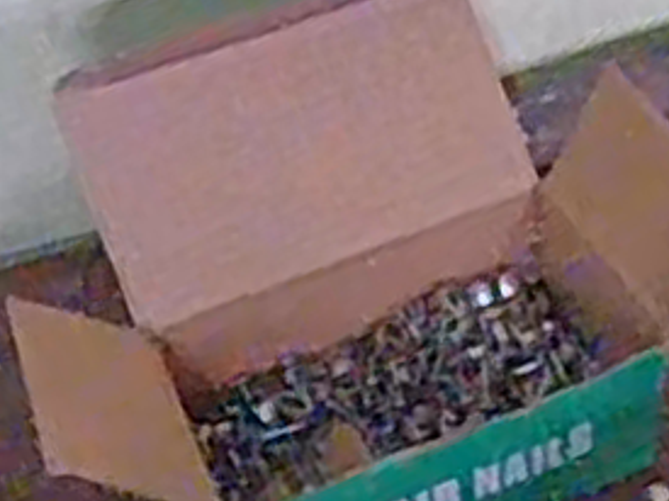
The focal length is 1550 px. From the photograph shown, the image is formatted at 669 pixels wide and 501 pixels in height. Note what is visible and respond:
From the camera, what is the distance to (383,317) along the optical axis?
43.5cm

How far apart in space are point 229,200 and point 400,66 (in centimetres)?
5.9

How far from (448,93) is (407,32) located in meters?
0.020

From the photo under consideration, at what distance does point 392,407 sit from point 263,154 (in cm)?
7.7

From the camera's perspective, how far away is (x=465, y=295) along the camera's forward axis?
1.432 feet

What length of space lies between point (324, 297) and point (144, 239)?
54 mm

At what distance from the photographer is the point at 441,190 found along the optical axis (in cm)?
43.0

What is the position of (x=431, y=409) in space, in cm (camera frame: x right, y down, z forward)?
(2.6, 4.3, 41.6)

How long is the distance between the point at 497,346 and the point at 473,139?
0.057m

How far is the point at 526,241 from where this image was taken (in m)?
0.434

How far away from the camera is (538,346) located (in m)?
0.422

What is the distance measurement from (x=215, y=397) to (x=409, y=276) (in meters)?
0.064

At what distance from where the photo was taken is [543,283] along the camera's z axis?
17.16 inches

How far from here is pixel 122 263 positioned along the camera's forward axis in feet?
1.335

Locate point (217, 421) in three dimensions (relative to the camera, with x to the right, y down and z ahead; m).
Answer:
(-0.032, 0.046, 0.417)

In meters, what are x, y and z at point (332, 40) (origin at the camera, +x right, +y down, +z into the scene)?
(-0.001, -0.057, 0.417)

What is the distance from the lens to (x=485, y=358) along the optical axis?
42.2 cm

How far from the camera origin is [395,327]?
0.435 metres
